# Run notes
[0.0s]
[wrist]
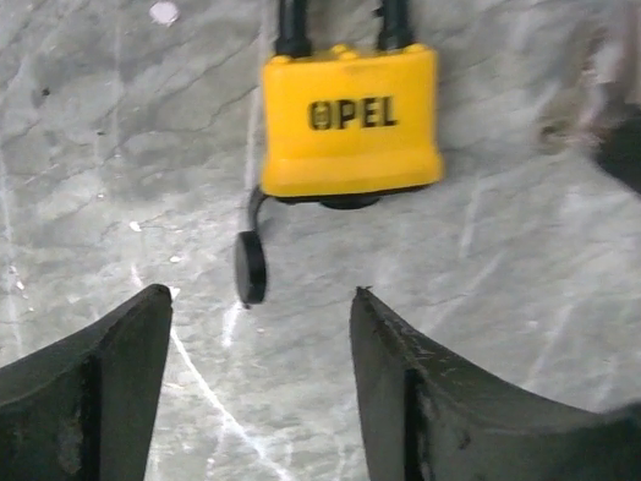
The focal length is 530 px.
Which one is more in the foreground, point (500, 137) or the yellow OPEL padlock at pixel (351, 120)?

The yellow OPEL padlock at pixel (351, 120)

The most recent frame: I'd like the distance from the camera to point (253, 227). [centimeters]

17.6 cm

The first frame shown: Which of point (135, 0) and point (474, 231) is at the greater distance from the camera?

Point (474, 231)

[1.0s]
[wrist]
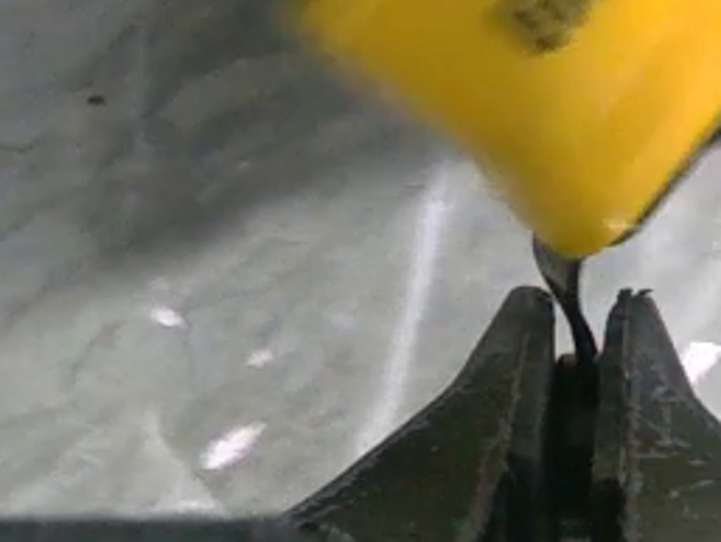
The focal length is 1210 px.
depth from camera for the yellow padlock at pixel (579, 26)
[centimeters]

10.8 cm

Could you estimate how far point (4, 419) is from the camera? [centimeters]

14.9 cm

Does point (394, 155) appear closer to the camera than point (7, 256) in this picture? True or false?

False

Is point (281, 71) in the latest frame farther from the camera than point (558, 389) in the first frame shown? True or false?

False

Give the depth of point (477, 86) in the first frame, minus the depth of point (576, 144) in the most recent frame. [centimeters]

4.9 cm

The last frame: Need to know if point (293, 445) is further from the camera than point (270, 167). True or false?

True

